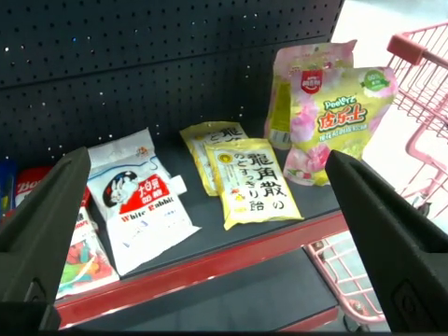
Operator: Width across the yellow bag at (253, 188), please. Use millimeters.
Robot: From the image, the width of the yellow bag at (253, 188) is estimated at 122 millimeters.
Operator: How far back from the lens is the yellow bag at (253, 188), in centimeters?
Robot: The yellow bag at (253, 188) sits 52.7 centimeters from the camera.
